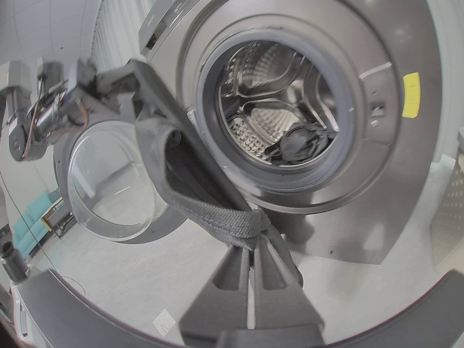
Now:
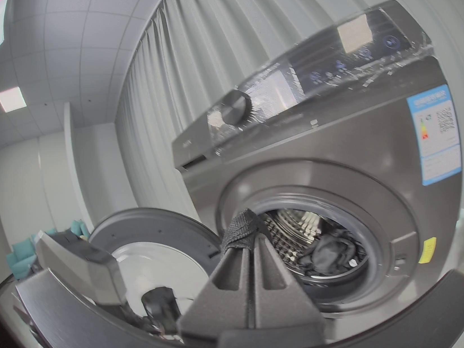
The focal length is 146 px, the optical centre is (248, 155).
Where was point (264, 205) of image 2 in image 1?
[219, 49]
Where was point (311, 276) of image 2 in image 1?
[279, 165]
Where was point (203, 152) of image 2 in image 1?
[163, 16]
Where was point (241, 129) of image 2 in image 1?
out of view
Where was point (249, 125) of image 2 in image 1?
out of view
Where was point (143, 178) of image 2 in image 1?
hidden
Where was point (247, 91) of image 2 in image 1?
out of view
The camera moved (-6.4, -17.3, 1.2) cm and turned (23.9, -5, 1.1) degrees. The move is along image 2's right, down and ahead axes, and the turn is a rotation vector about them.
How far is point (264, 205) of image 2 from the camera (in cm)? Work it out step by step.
Match in image 1: (219, 49)
Lens distortion: too large to triangulate
Depth by eye ≈ 26.9 cm
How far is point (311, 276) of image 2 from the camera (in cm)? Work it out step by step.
Match in image 1: (279, 165)
Lens distortion: too large to triangulate
Depth by eye ≈ 32.8 cm
